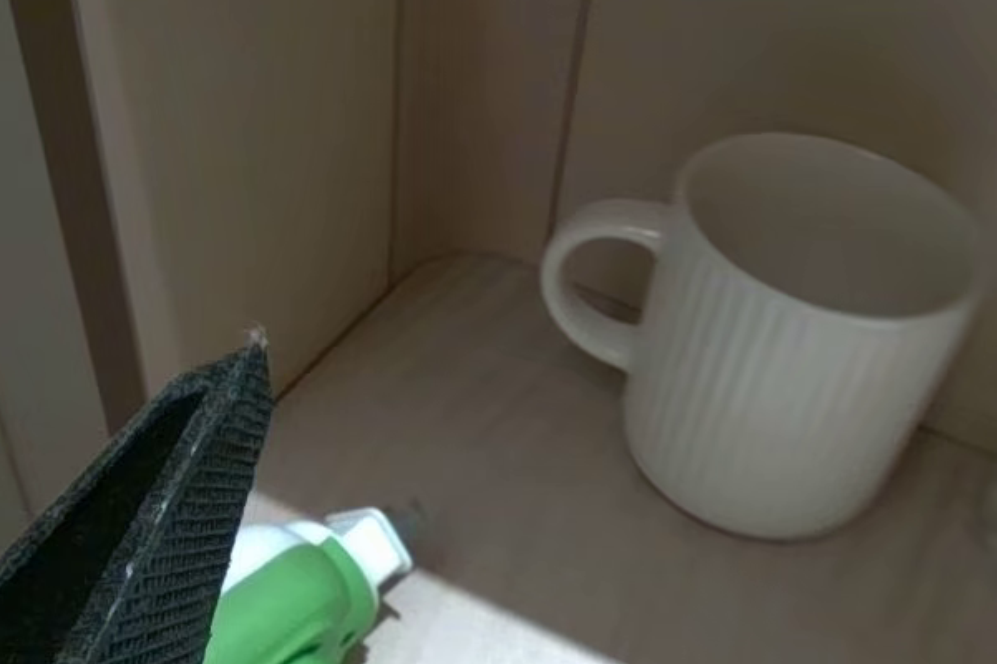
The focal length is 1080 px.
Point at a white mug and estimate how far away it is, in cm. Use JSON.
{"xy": [782, 329], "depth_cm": 28.5}
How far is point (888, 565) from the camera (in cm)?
34.1
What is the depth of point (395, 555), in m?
0.276
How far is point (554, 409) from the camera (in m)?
0.364
